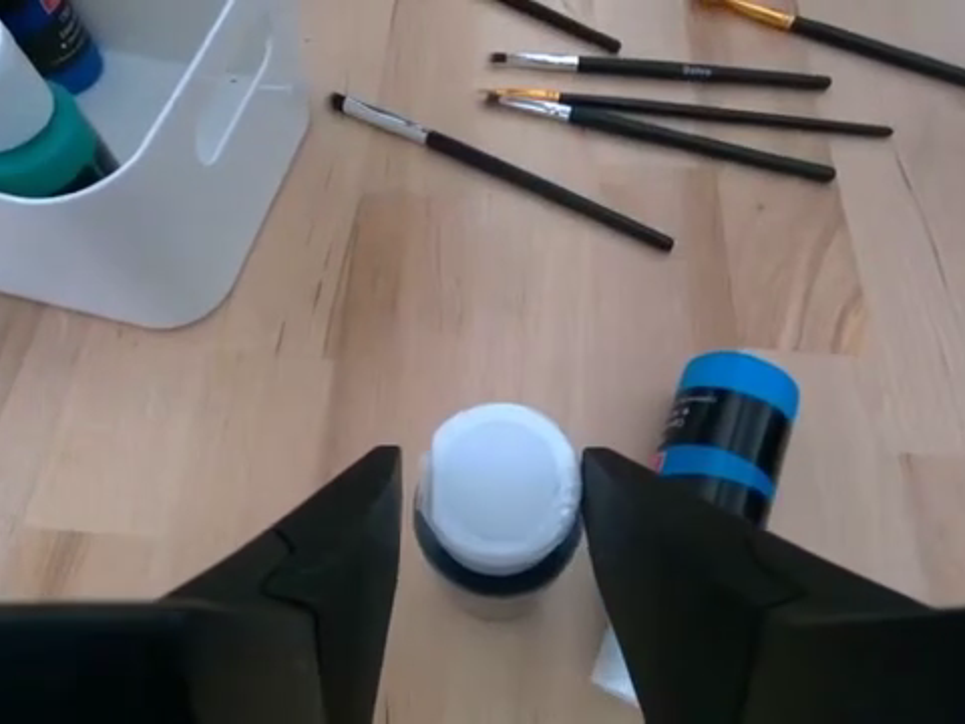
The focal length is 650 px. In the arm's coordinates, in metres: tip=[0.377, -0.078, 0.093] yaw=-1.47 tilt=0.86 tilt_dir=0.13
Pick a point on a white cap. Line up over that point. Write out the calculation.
White cap: at (495, 503)
Going straight down, the gripper lands at: (495, 481)
Offset right in the image ≈ -0.001 m
Offset up in the image ≈ -0.006 m
Image right, in the arm's axes = (cos(yaw), sin(yaw)) = (cos(-1.47), sin(-1.47)) = (0.101, -0.995)
Image up, in the arm's axes = (-sin(yaw), cos(yaw)) = (0.995, 0.101)
Move = offset right · image right + offset up · image up = -0.001 · (0.101, -0.995) + (-0.006) · (0.995, 0.101) = (-0.006, 0.000) m
Goal = tip + move = (0.377, -0.078) + (-0.006, 0.000) = (0.371, -0.078) m
Length of the move = √((-0.006)² + 0.000²) = 0.006 m
Lined up to begin with (within 0.02 m)? 0.006 < 0.02, so yes
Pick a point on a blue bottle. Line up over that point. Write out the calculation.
Blue bottle: at (730, 423)
Going straight down, the gripper lands at: (495, 481)
Offset right in the image ≈ 0.068 m
Offset up in the image ≈ 0.036 m
Image right, in the arm's axes = (cos(yaw), sin(yaw)) = (cos(-1.47), sin(-1.47)) = (0.101, -0.995)
Image up, in the arm's axes = (-sin(yaw), cos(yaw)) = (0.995, 0.101)
Move = offset right · image right + offset up · image up = 0.068 · (0.101, -0.995) + 0.036 · (0.995, 0.101) = (0.043, -0.064) m
Goal = tip + move = (0.377, -0.078) + (0.043, -0.064) = (0.420, -0.142) m
Length of the move = √(0.043² + (-0.064)²) = 0.077 m
Lined up to begin with (within 0.02 m)? 0.077 ≥ 0.02, so no
